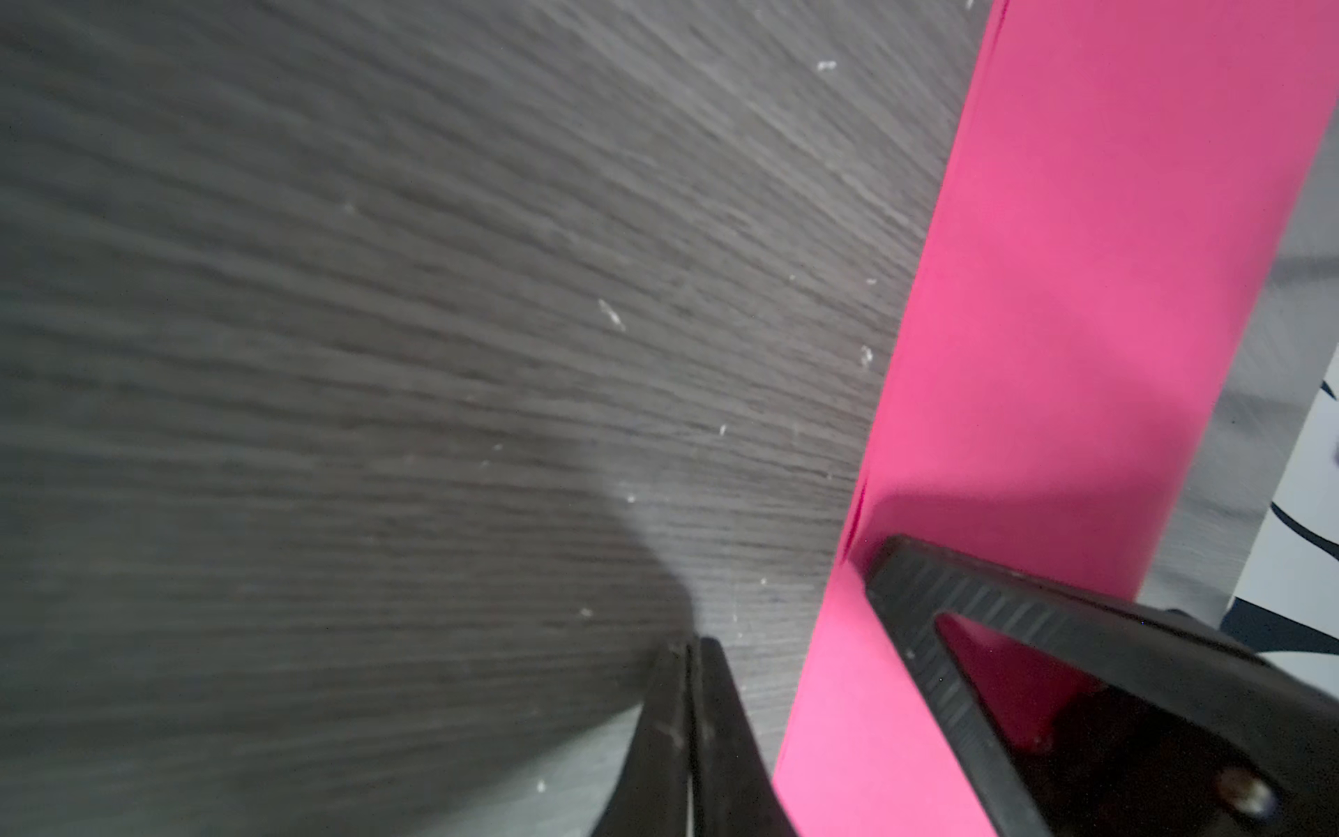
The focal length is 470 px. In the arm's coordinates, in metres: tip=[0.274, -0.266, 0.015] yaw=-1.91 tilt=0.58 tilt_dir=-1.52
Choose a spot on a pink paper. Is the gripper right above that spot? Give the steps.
Pink paper: at (1146, 114)
Going straight down, the gripper lands at: (678, 665)
Error right in the image ≈ 0.126 m
Error up in the image ≈ 0.108 m
Image right, in the arm's axes = (cos(yaw), sin(yaw)) = (cos(-1.91), sin(-1.91)) = (-0.333, -0.943)
Image up, in the arm's axes = (-sin(yaw), cos(yaw)) = (0.943, -0.333)
Move = error right × image right + error up × image up = 0.126 × (-0.333, -0.943) + 0.108 × (0.943, -0.333) = (0.060, -0.155) m
Target = tip + move = (0.274, -0.266) + (0.060, -0.155) = (0.334, -0.421) m
Distance to move = √(0.060² + (-0.155)²) = 0.166 m
Lined up (within 0.02 m)? 0.166 ≥ 0.02, so no
